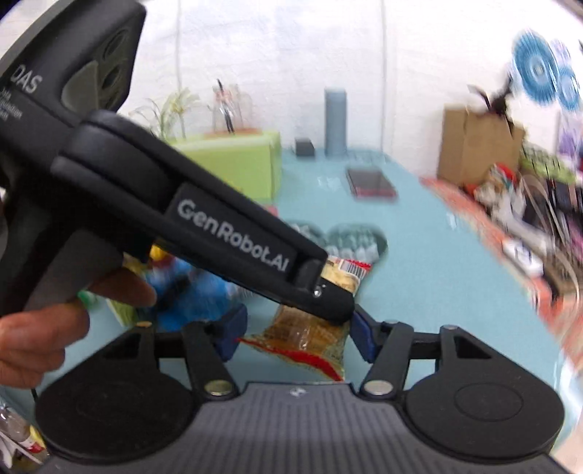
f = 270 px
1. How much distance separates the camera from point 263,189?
401 mm.
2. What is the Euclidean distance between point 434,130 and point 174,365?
950 mm.
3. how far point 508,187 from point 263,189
663 mm.
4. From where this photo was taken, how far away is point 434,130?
788 mm.
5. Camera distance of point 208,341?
79 mm.
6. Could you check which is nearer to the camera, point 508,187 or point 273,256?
Point 273,256.
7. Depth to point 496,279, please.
236 mm.
